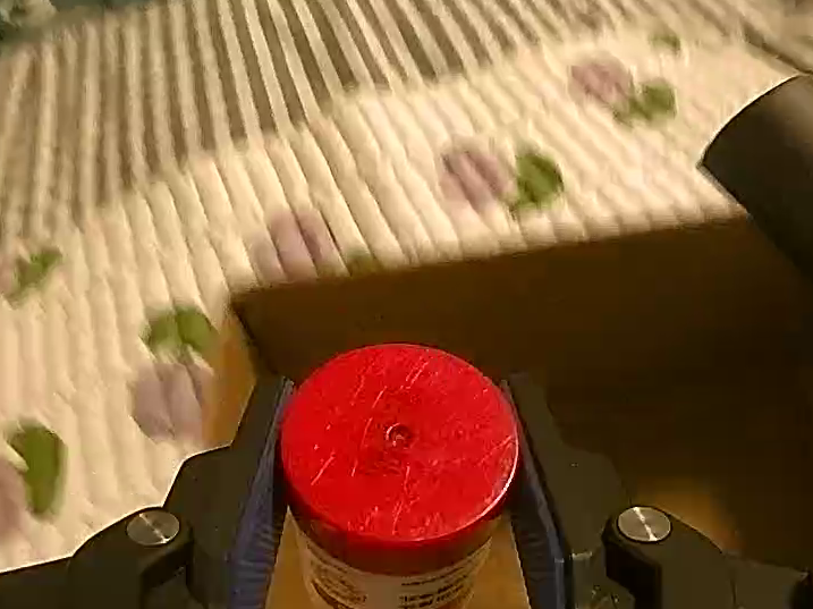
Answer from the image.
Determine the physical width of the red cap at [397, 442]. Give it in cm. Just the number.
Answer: 3.5
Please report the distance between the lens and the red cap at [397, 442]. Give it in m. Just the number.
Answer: 0.099
